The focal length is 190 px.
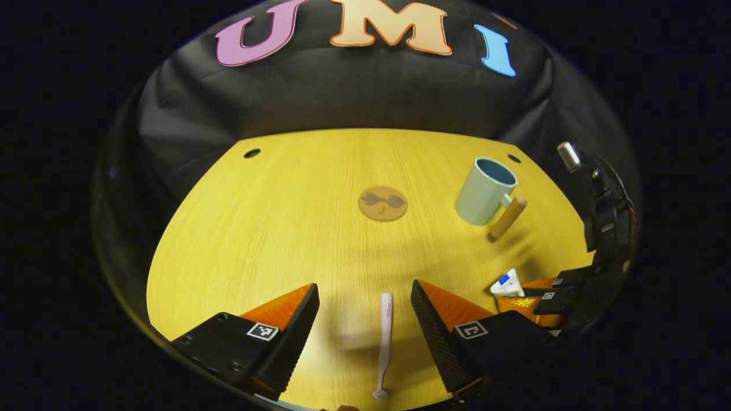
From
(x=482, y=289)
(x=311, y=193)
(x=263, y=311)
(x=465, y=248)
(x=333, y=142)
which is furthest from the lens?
(x=333, y=142)

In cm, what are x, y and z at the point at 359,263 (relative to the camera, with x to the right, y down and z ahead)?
(-0.8, 8.0, 21.4)

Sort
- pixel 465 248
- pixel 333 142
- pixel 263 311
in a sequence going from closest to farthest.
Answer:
pixel 263 311 → pixel 465 248 → pixel 333 142

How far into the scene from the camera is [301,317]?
9.0cm

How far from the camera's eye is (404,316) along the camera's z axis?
0.165 metres

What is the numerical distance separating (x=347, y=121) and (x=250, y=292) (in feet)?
1.998

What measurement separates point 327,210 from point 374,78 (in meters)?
0.494

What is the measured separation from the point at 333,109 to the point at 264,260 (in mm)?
548

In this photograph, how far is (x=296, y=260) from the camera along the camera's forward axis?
213mm

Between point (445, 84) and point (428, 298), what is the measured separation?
65.6cm

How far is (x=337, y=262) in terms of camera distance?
21.4cm

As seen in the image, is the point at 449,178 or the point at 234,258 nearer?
the point at 234,258

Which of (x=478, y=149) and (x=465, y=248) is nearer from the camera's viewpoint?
(x=465, y=248)

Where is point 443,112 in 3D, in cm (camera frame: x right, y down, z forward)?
(27.3, -37.5, 53.0)

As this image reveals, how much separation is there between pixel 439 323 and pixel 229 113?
2.516ft

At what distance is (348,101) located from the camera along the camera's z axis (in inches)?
20.14

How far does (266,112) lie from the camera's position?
484mm

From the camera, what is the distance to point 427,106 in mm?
522

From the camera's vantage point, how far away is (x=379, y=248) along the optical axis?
0.768ft

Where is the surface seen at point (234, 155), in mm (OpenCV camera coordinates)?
(-408, -179, 451)

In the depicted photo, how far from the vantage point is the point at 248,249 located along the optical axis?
0.218m

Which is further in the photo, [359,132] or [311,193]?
[359,132]

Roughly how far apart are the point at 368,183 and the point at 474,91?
0.569 meters
